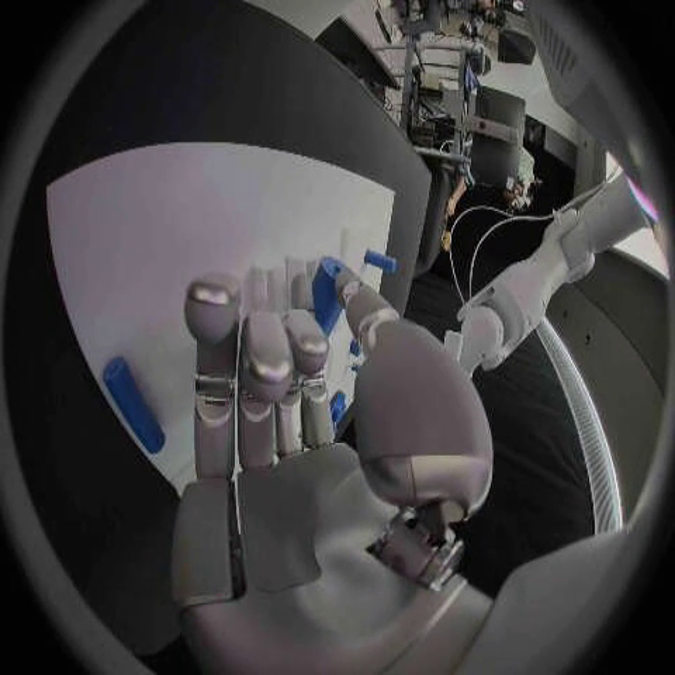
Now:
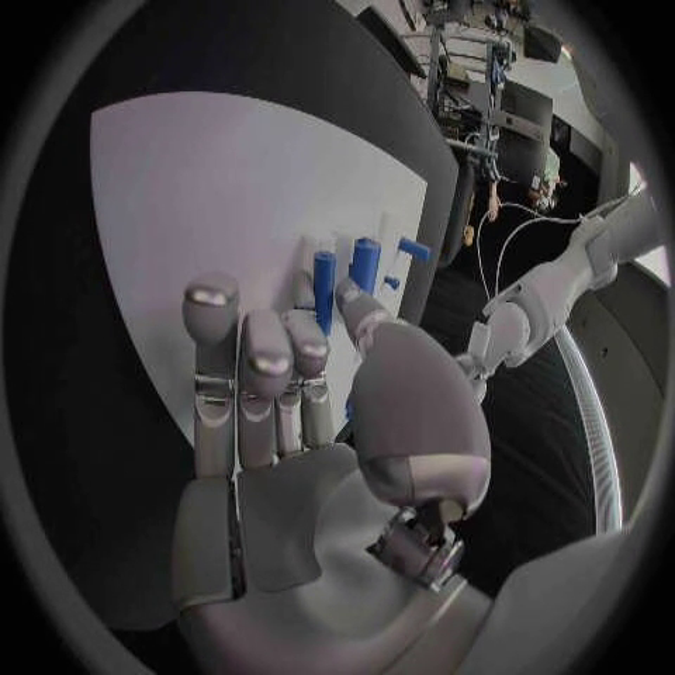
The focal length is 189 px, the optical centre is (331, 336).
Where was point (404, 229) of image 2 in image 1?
[372, 243]
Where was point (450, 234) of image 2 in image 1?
[427, 240]
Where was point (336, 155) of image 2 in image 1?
[294, 182]
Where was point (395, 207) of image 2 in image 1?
[361, 223]
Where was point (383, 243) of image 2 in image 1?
[346, 261]
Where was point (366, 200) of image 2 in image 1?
[328, 220]
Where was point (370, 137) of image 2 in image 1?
[331, 158]
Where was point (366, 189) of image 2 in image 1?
[327, 210]
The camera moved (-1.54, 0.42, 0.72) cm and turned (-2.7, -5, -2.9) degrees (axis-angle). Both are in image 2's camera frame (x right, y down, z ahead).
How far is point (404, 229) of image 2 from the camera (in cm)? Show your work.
Same point in image 1: (372, 243)
Lens distortion: too large to triangulate
Depth by eye ≈ 24.0 cm
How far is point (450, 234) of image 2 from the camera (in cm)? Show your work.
Same point in image 1: (427, 240)
Lens distortion: too large to triangulate
Depth by eye ≈ 115.6 cm
